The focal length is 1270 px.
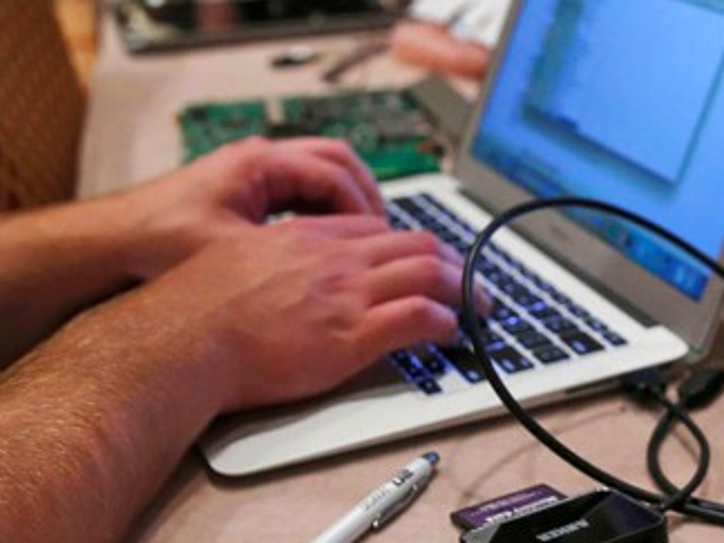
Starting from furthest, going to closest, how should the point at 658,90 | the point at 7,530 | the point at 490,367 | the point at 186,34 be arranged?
the point at 186,34
the point at 658,90
the point at 490,367
the point at 7,530

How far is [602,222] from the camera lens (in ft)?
2.93

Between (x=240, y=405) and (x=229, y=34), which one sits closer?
(x=240, y=405)

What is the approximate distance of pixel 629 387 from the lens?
78 centimetres

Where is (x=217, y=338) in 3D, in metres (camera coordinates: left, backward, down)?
(0.08, -0.76, 0.04)

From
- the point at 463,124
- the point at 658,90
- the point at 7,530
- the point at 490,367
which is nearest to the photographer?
the point at 7,530

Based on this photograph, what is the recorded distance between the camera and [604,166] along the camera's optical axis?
0.90 m

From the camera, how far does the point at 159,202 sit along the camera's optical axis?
0.96m

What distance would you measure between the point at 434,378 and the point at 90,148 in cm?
67

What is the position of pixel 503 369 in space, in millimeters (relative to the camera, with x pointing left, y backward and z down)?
(-89, -793, 61)

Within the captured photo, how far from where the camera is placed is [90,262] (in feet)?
3.20

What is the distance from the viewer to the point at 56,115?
159cm

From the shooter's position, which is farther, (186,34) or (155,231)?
(186,34)

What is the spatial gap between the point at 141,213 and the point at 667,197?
0.38 m

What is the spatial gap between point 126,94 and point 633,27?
0.76 meters

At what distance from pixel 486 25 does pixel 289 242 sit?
0.75m

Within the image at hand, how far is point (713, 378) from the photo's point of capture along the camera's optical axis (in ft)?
2.52

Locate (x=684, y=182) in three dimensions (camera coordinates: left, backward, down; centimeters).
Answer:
(-21, -82, -6)

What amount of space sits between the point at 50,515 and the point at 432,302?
10.7 inches

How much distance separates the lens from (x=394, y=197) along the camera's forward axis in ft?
3.63

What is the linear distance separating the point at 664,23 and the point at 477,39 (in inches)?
25.1

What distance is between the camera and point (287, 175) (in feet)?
3.20

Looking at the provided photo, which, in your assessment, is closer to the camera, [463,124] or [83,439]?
[83,439]
